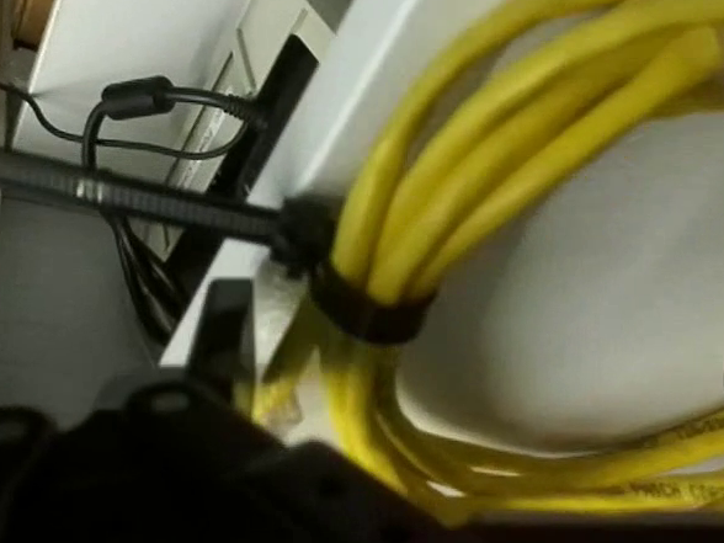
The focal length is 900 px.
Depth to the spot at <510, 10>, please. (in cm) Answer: 13.9 centimeters
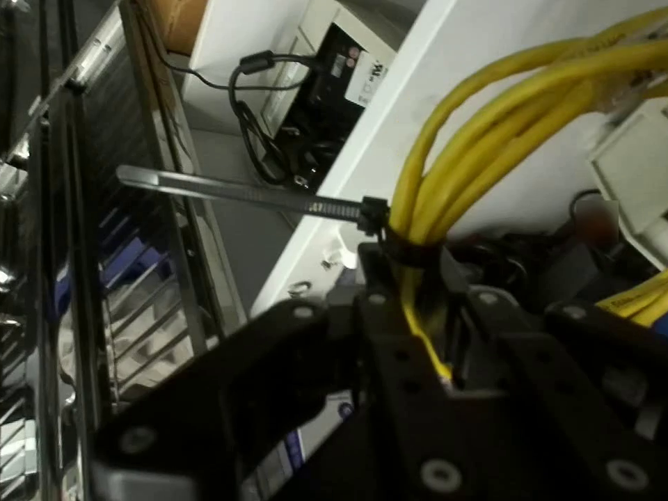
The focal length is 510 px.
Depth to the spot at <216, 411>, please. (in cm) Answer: 8.8 centimeters
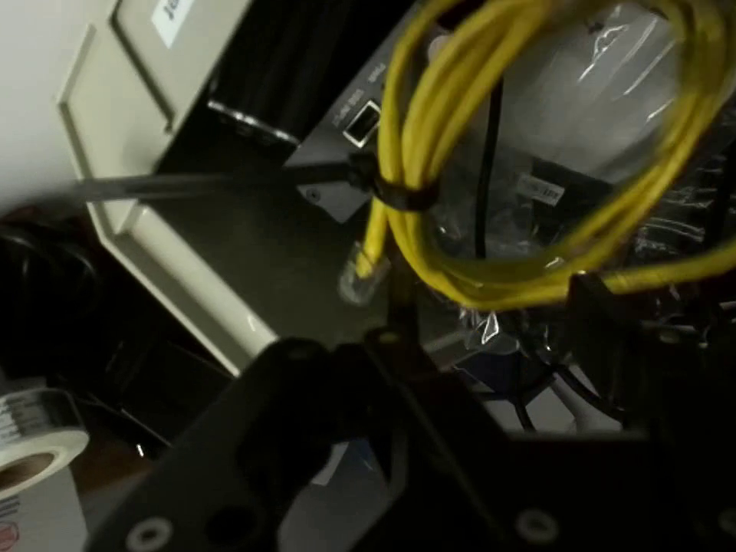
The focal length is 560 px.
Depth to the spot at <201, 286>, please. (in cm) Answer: 18.5 centimeters
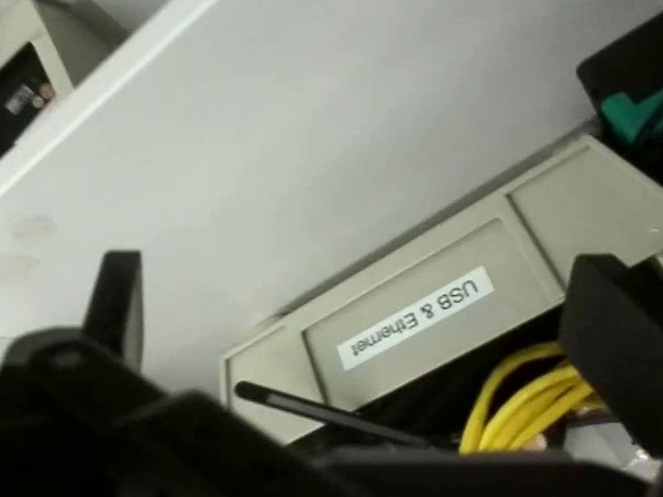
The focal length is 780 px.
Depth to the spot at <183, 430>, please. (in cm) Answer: 8.9 centimeters
